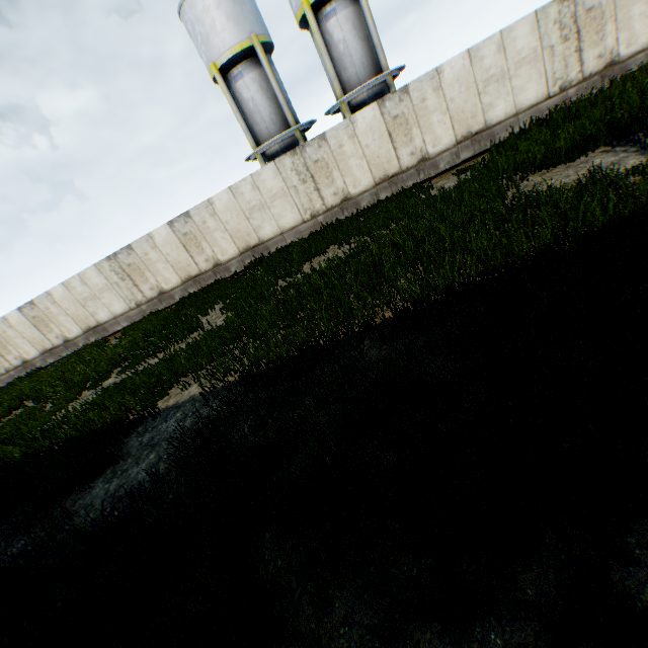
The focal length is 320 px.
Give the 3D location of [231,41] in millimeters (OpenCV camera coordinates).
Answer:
(-4865, -14862, 17016)

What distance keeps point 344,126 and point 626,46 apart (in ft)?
35.0

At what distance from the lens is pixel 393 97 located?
43.0 feet

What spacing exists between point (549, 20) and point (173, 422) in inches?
707

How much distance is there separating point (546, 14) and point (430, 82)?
4.31 m

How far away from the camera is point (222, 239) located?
53.0ft

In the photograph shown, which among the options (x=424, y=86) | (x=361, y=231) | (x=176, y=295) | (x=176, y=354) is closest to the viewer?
(x=176, y=354)

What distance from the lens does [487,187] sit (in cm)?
873

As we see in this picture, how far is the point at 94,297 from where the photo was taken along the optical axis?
18.0 metres

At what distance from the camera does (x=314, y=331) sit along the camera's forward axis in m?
6.25

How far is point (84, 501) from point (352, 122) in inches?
589

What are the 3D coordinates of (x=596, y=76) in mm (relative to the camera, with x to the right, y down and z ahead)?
(10494, -9521, 12461)

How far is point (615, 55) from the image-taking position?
12.2 m

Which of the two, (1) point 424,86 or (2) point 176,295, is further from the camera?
(2) point 176,295

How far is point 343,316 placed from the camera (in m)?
6.27

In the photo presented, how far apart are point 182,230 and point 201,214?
53.2 inches

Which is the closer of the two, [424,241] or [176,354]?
[424,241]

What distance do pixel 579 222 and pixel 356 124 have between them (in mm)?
11453

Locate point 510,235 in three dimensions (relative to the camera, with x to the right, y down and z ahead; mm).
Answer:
(3038, -1441, 5270)

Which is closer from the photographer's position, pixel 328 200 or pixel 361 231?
pixel 361 231

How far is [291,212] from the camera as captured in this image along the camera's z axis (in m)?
15.4

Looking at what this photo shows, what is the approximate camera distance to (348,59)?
1750 centimetres

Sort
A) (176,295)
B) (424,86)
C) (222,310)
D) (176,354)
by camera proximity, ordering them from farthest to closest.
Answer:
(176,295)
(424,86)
(222,310)
(176,354)
